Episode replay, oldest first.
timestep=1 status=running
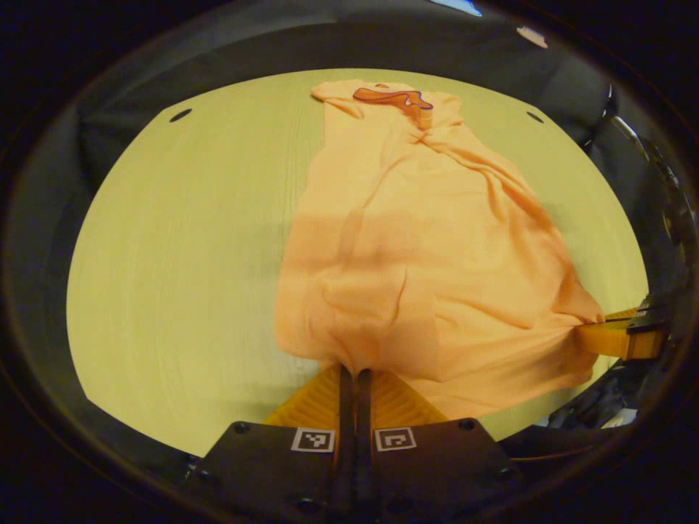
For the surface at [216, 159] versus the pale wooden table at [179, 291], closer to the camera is the pale wooden table at [179, 291].
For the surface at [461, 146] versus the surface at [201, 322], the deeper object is the surface at [461, 146].
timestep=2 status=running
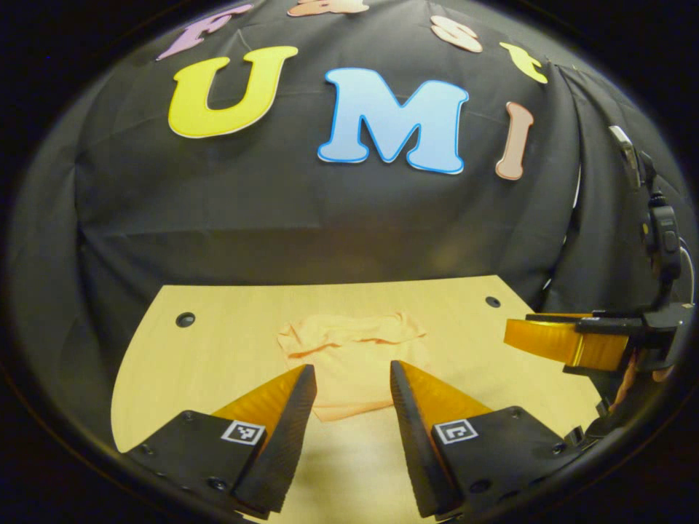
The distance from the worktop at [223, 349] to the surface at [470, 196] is 44.9 cm.
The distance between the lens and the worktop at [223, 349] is 25.3 cm.
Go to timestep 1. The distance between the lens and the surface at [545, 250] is 19.1 cm.
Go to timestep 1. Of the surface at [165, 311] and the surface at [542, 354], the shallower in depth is the surface at [542, 354].
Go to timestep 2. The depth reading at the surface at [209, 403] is 18.0 cm.
